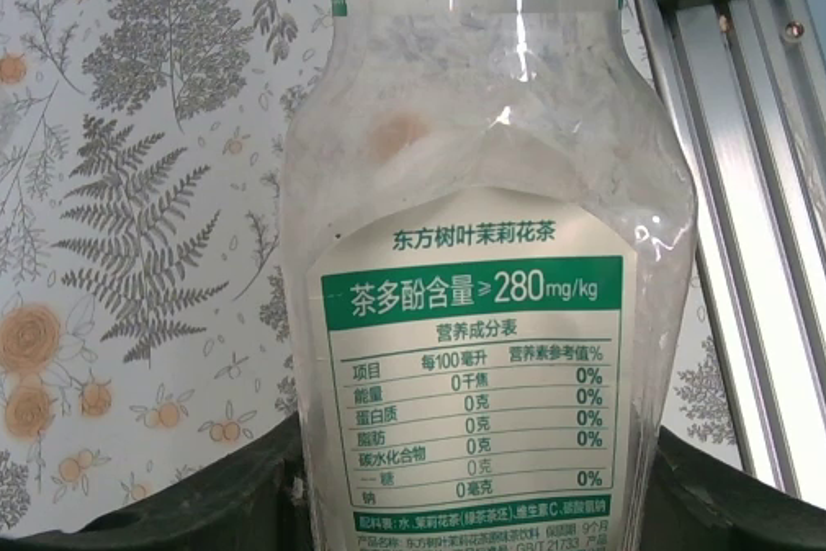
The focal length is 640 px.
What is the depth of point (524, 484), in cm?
9.2
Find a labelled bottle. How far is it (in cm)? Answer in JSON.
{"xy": [489, 198], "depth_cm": 8.1}
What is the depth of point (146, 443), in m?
0.340
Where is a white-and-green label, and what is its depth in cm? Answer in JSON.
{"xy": [471, 313], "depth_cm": 8.4}
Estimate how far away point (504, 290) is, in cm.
8.4
